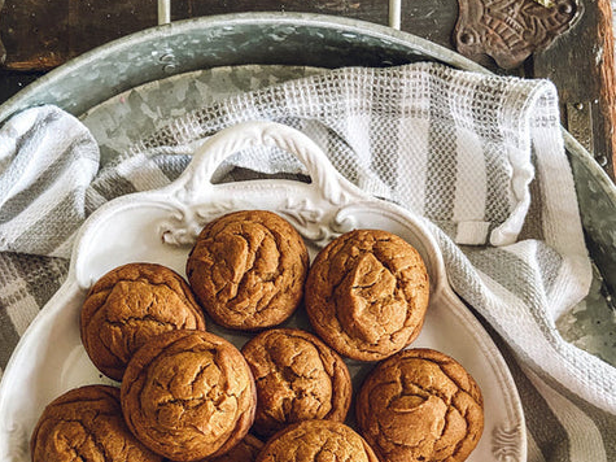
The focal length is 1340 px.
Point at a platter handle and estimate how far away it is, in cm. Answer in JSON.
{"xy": [263, 139], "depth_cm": 71.4}
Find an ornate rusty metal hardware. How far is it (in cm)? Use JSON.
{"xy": [510, 13], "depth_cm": 77.9}
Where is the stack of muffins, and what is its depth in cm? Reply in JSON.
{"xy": [261, 436], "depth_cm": 70.7}
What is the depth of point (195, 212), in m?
0.720
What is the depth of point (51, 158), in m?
0.750
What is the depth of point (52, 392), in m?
0.728
